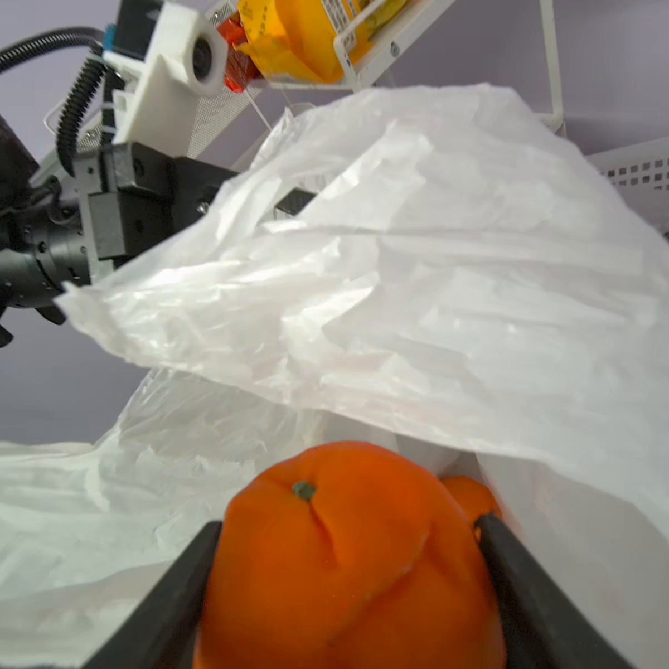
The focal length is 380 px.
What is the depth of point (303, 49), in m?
0.28
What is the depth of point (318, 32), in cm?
27.1
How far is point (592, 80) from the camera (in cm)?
47.7
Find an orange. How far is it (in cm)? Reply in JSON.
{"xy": [343, 556], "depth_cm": 7.4}
